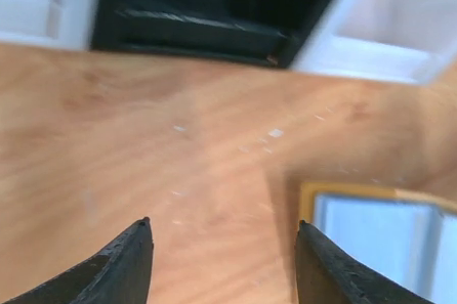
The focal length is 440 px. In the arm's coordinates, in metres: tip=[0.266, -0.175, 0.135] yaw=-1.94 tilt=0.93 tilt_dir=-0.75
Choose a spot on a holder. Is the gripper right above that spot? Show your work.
Holder: pixel (442, 248)
Where the gripper would land: (129, 197)
Gap right in the picture ≈ 0.162 m
Gap up in the picture ≈ -0.027 m
Picture right, in the arm's axes = (cos(yaw), sin(yaw)) = (cos(-1.94), sin(-1.94)) = (-0.361, -0.933)
Picture up, in the arm's axes = (-sin(yaw), cos(yaw)) = (0.933, -0.361)
Move = gap right * picture right + gap up * picture up = 0.162 * (-0.361, -0.933) + (-0.027) * (0.933, -0.361) = (-0.084, -0.141) m
Target = tip + move = (0.266, -0.175) + (-0.084, -0.141) = (0.182, -0.316) m
Length of the move = sqrt((-0.084)^2 + (-0.141)^2) = 0.164 m
Lined up (within 0.02 m)? 0.164 >= 0.02, so no
